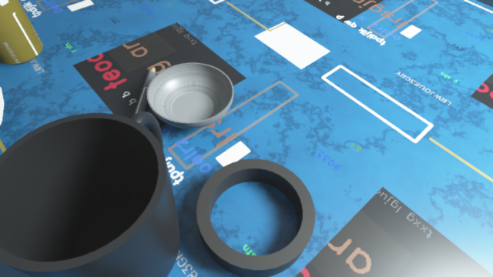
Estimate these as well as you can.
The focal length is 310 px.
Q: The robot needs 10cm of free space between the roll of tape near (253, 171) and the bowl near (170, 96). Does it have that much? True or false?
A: false
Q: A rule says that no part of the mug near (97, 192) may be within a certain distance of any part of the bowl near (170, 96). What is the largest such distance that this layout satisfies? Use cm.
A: 4cm
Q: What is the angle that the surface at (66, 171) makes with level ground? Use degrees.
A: 88 deg
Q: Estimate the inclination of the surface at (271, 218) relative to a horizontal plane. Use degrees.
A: 0 deg
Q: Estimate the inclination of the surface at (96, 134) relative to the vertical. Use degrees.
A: 1 deg
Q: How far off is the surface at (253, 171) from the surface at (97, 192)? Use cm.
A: 13cm
